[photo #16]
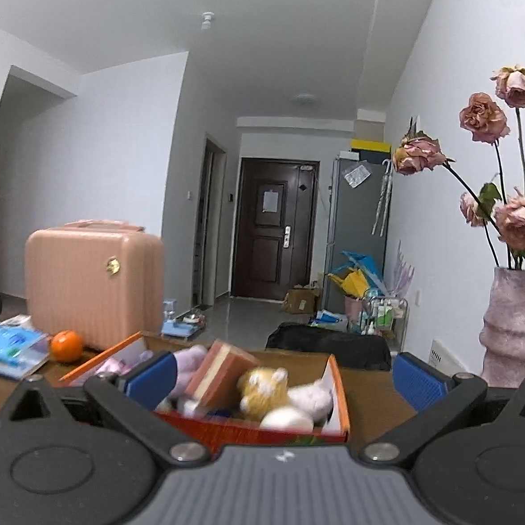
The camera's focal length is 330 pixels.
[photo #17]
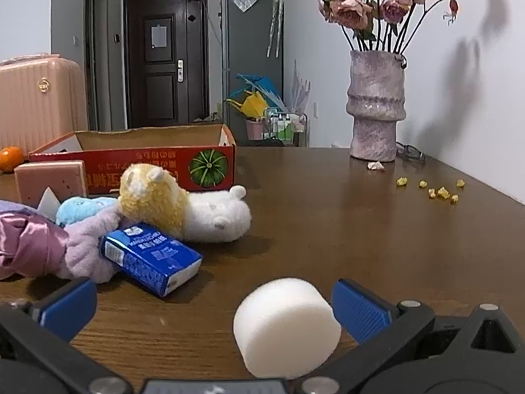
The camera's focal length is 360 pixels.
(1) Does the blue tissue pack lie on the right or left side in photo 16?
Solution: left
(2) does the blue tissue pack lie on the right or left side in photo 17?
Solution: left
